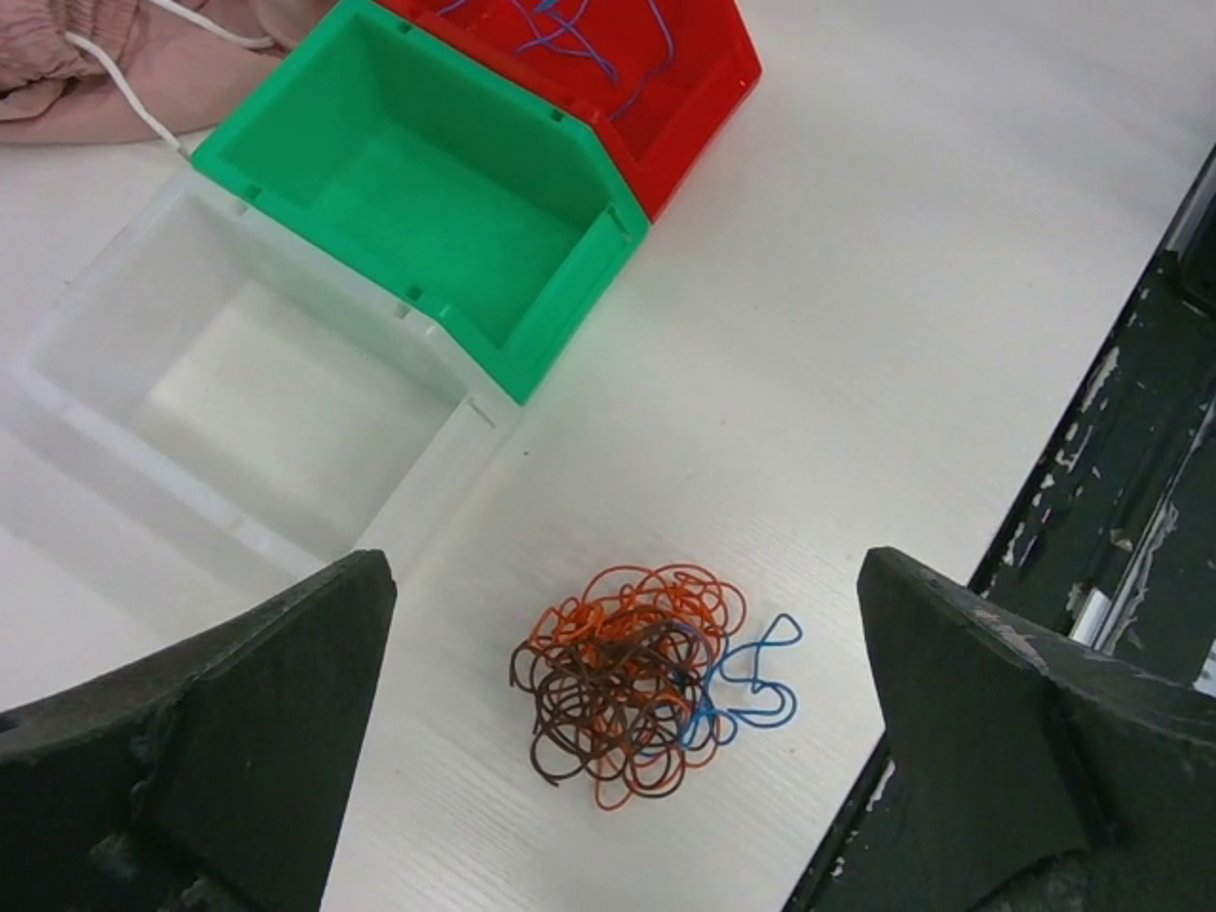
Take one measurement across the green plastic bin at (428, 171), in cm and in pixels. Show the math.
Physical size: about 18.2 cm
Edges: (281, 67), (598, 296)
Apparent size = sqrt((598 - 281)^2 + (296 - 67)^2) = 391 px
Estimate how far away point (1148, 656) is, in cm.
41.2
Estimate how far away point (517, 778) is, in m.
0.38
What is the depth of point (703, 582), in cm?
40.6
